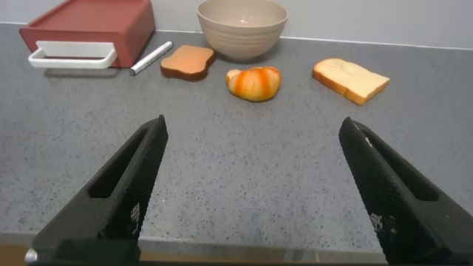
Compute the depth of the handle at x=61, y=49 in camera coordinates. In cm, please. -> 46.8
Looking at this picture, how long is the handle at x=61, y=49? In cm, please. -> 15.6
